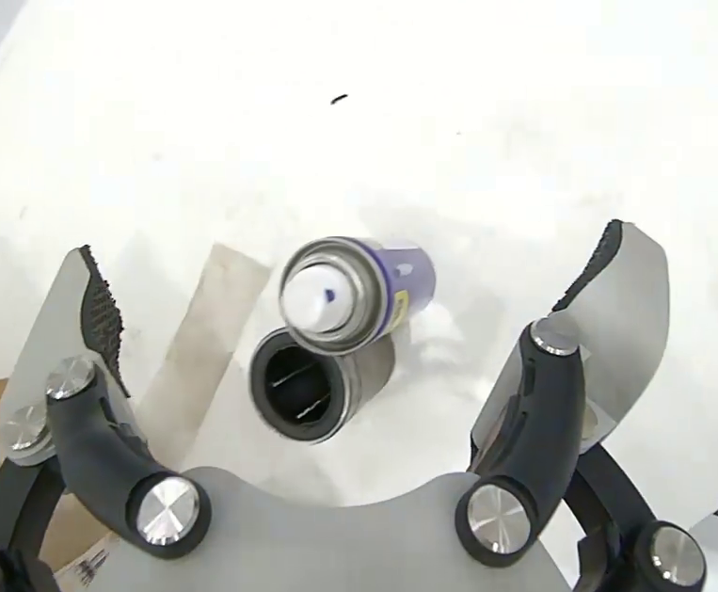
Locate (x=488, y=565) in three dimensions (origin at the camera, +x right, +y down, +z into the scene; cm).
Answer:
(1.6, 3.4, 6.3)

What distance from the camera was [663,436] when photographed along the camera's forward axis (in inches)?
8.42

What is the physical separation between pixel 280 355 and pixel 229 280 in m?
0.103

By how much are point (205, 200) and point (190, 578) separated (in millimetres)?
270

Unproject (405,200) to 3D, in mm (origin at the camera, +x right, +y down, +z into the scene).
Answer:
(24, -50, 245)

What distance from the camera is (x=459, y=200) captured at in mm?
234

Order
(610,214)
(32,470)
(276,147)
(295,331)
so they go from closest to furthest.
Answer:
(32,470) → (295,331) → (610,214) → (276,147)

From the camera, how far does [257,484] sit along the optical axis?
0.307 m

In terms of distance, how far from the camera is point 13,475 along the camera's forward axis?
8.0 centimetres

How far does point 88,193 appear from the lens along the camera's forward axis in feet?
1.114

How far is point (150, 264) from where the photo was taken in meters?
0.323

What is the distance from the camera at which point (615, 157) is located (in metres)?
0.203

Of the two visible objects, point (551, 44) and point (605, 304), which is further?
point (551, 44)

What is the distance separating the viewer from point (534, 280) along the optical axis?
22.5 centimetres

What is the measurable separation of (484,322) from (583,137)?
104mm

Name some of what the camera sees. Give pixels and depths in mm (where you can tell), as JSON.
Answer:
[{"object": "dark ring", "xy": [308, 387]}, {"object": "purple can", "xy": [362, 288], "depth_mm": 161}]

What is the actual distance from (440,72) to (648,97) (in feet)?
0.335

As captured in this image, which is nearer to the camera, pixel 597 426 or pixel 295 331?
pixel 597 426
